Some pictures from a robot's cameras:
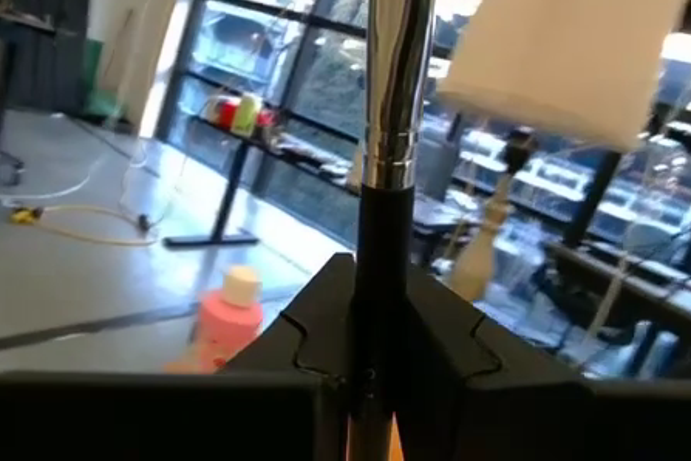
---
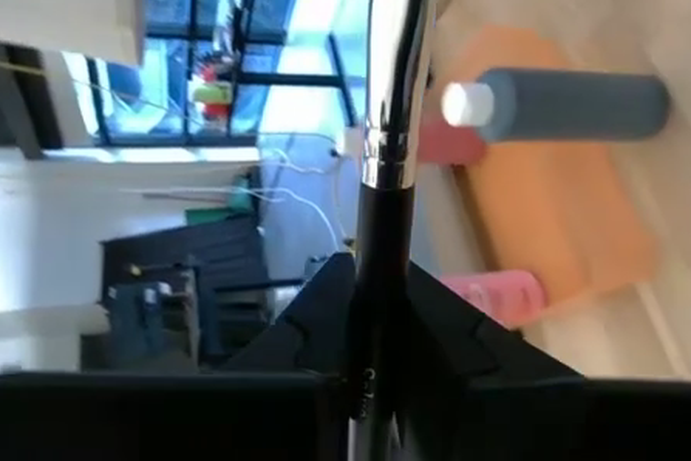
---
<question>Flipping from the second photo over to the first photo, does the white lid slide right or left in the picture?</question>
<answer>left</answer>
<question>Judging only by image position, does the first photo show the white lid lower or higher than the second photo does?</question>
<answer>lower</answer>
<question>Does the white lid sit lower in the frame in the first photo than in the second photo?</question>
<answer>yes</answer>
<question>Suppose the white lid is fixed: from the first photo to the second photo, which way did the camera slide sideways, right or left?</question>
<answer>left</answer>
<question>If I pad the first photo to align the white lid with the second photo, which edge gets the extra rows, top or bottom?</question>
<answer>bottom</answer>
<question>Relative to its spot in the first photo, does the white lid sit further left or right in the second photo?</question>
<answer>right</answer>
